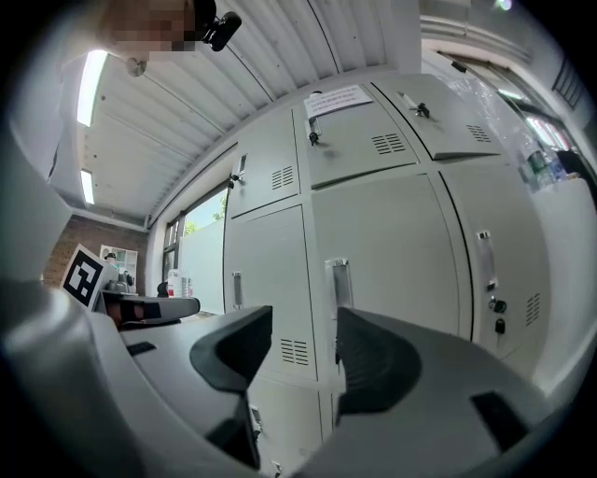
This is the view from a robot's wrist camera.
**Question:** Find the depth of the handle at x=339, y=285. (Unit: m)
**Answer:** 0.254

**Question:** Of pixel x=173, y=249 and the door at x=402, y=262, which has the smaller depth?
**Answer:** door at x=402, y=262

**Question:** How much distance separates the camera from pixel x=207, y=126 in m?
**Answer:** 1.238

**Question:** Pixel x=222, y=180 — depth in m?
**Answer:** 1.831

